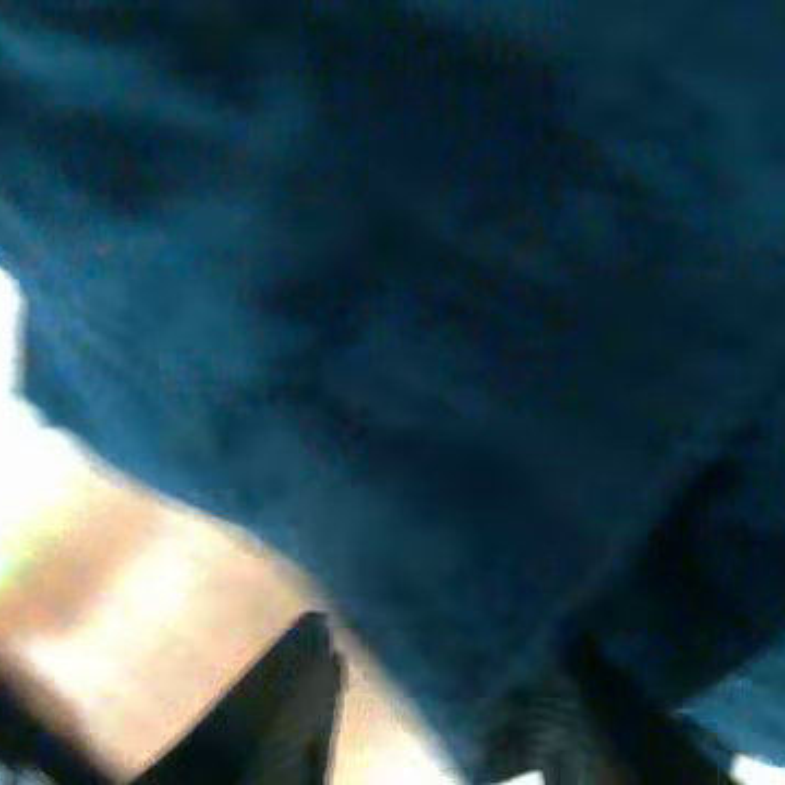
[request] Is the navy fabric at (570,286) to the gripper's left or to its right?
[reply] Pretty sure it's right.
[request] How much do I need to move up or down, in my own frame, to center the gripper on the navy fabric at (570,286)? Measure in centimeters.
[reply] 3.6 centimetres up in the tool frame.
